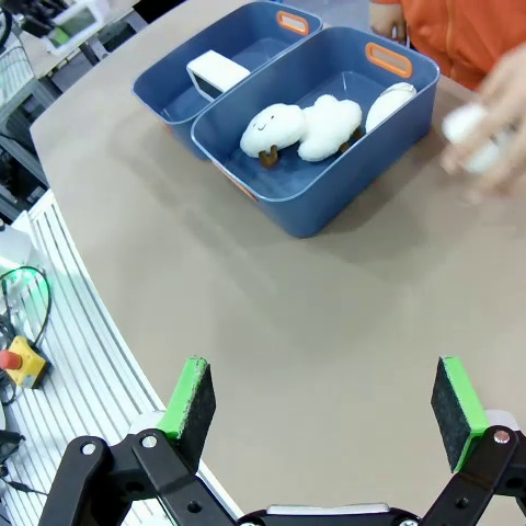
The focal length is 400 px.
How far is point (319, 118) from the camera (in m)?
0.474
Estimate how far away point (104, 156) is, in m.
0.639
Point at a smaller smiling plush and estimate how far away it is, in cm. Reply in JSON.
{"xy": [277, 126], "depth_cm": 46.7}
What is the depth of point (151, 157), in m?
0.601
